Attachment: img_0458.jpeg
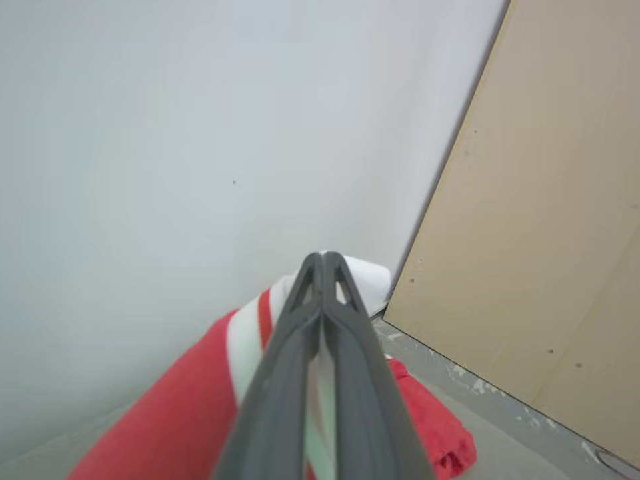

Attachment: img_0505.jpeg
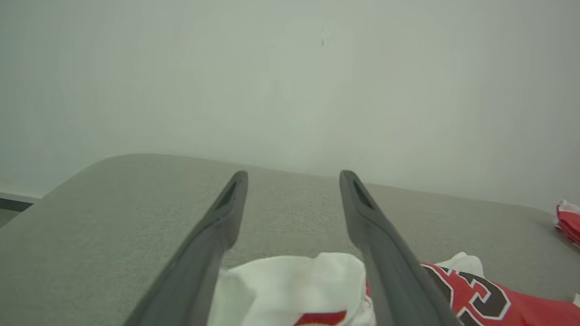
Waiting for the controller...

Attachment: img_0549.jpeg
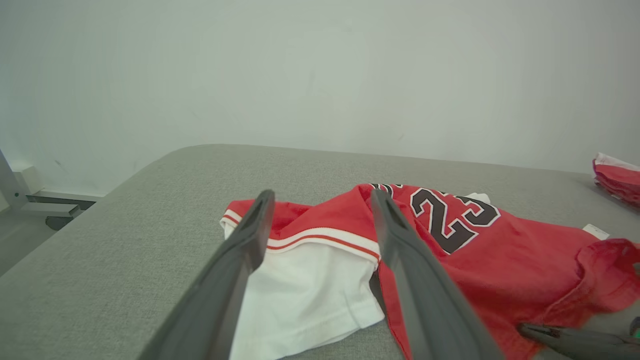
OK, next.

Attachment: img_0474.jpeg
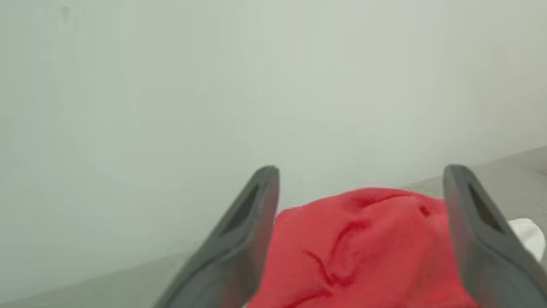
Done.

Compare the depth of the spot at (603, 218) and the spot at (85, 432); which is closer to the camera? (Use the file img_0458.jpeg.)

The spot at (85, 432).

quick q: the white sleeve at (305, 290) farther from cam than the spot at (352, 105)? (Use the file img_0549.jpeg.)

No.

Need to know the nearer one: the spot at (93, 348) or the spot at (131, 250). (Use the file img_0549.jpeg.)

The spot at (93, 348).

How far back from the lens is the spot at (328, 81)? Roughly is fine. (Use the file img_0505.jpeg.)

52 cm.

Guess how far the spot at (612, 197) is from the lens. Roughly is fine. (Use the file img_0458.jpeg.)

66 cm.

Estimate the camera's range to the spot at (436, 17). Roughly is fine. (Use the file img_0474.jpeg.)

61 cm.

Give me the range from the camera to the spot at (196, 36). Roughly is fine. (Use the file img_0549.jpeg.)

57 cm.

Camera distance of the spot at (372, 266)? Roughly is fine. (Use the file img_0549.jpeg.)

21 cm.

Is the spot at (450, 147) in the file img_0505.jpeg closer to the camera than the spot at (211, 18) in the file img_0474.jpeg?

No.

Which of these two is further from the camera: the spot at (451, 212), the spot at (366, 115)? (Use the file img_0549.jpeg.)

The spot at (366, 115).

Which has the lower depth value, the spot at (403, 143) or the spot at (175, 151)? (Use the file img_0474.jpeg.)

The spot at (175, 151).

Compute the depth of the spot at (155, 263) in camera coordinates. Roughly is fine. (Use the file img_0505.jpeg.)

22 cm.

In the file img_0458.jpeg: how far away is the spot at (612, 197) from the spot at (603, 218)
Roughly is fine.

5 cm.

